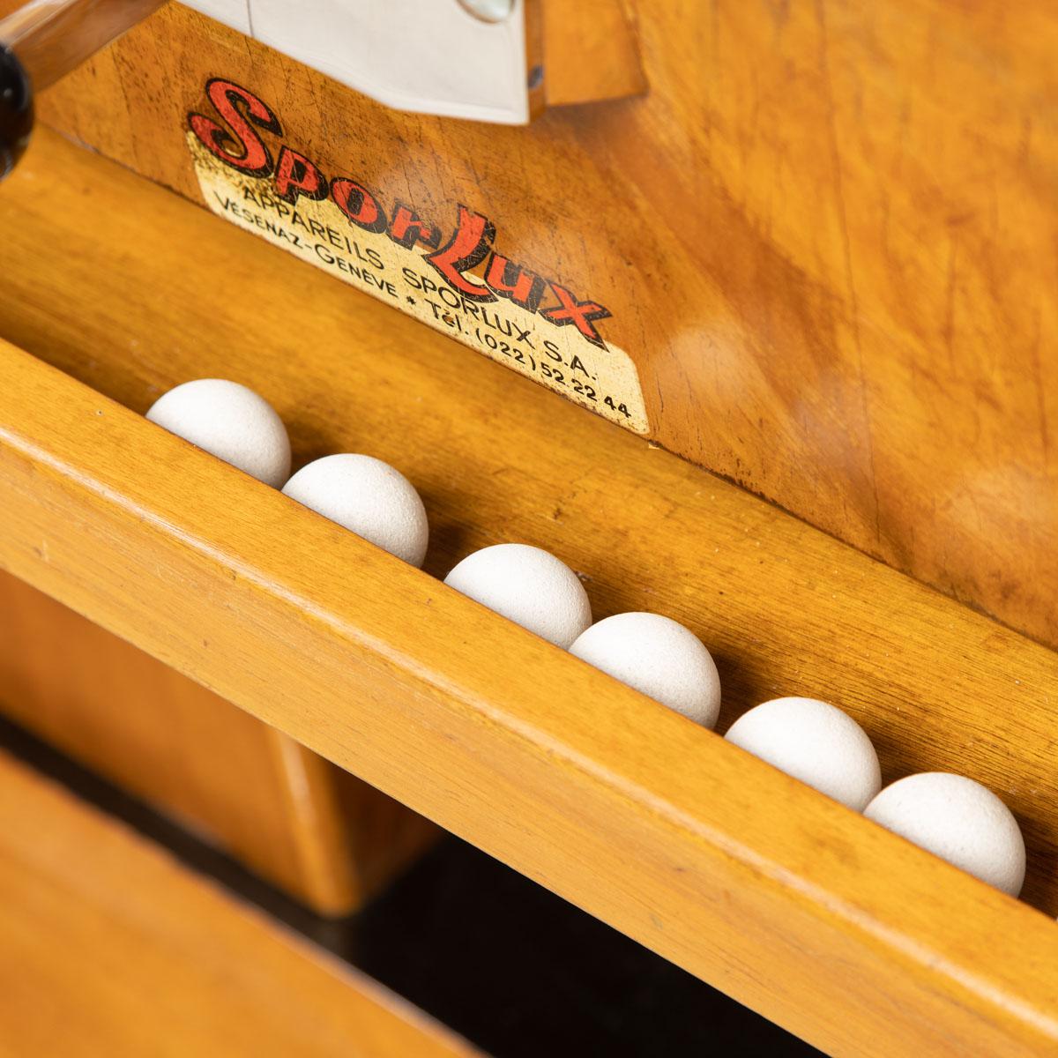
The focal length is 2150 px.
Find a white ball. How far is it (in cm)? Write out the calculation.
Position in the image: (813, 747)
Edges: (744, 714), (880, 782)
Size in the image = √((880 − 744)² + (782 − 714)²) = 152 px
True size ≈ 3.3 cm
Depth = focal length × true size ÷ size in the image = 2150 × 3.3 ÷ 152 = 46.7 cm
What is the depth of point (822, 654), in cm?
51.0
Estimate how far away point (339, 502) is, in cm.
51.2
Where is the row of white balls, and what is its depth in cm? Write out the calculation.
Position in the image: (610, 639)
Edges: (160, 398), (1023, 861)
Size in the image = √((1023 − 160)² + (861 − 398)²) = 979 px
True size ≈ 22.2 cm
Depth = focal length × true size ÷ size in the image = 2150 × 22.2 ÷ 979 = 48.8 cm
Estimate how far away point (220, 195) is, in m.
0.586
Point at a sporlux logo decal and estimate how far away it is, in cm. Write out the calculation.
Position in the image: (409, 255)
Edges: (187, 122), (641, 395)
Size in the image = √((641 − 187)² + (395 − 122)²) = 530 px
True size ≈ 13.5 cm
Depth = focal length × true size ÷ size in the image = 2150 × 13.5 ÷ 530 = 54.8 cm
